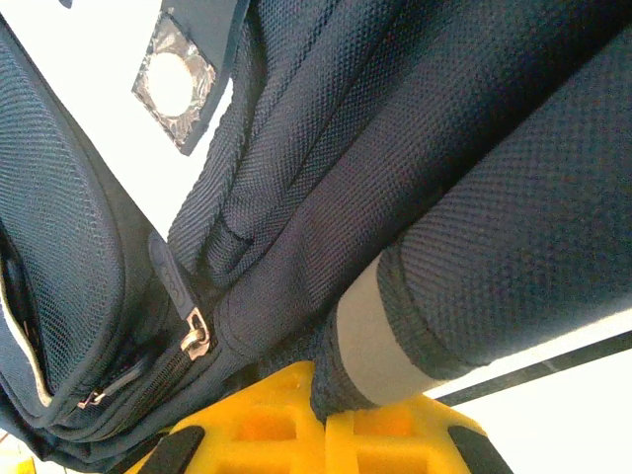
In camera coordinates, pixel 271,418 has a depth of 71 millimeters.
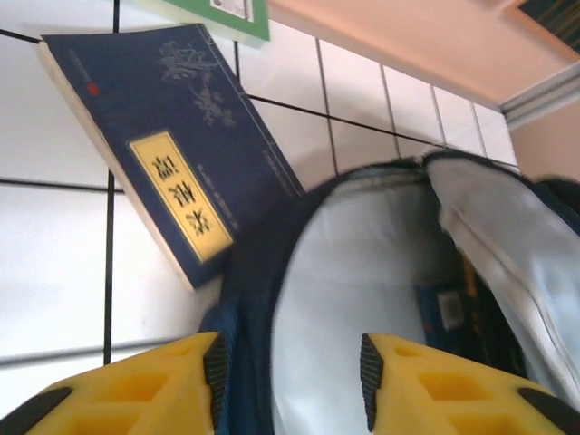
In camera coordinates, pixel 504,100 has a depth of 626 millimeters.
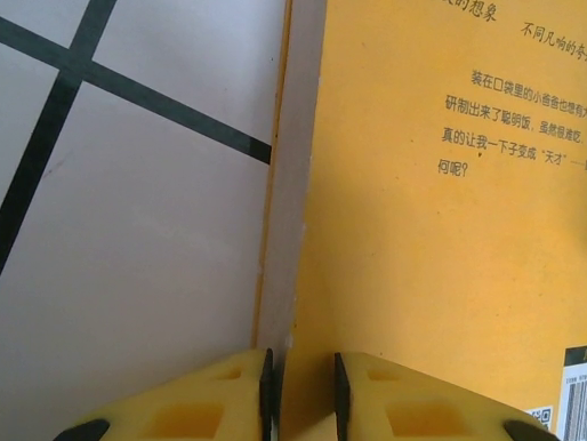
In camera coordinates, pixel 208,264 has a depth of 92 millimeters.
